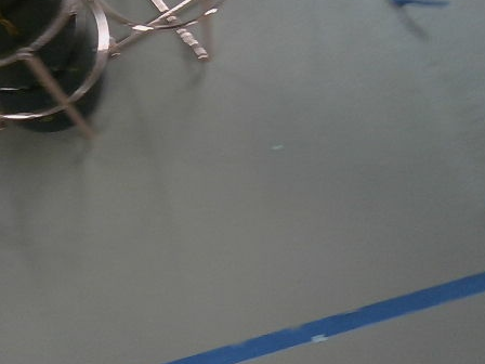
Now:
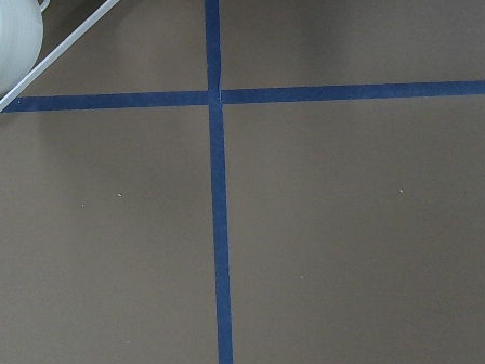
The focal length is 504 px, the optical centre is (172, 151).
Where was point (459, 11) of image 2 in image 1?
[98, 286]
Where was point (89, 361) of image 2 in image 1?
out of view
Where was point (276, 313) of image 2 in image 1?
out of view
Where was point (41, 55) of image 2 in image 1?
out of view
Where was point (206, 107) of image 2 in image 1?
out of view
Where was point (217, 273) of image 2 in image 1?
out of view
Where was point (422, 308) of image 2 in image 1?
out of view
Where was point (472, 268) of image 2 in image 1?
out of view
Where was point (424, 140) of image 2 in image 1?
out of view
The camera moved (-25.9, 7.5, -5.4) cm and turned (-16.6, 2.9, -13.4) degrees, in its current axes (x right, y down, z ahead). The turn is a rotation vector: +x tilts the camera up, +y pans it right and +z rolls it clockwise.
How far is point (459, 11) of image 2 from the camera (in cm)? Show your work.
Match in image 1: (98, 286)
Lens distortion: small
Corrected for the turn = (98, 286) rotated by (16.6, -2.9, 13.4) degrees = (62, 116)
Parallax in x = 62 - 459 = -397 px
Pixels from centre = 62 - 172 = -110 px
Depth = (focal length * move right - pixels from centre * move ahead) / parallax = (504 * (-25.9) - (-110) * (-5.4)) / (-397) = (-13053.6 - 594) / (-397) = -13647.6 / (-397) = 34.4 cm
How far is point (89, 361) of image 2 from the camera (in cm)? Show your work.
Match in image 1: out of view, so can't triangulate
Depth by eye ~ 34.0 cm
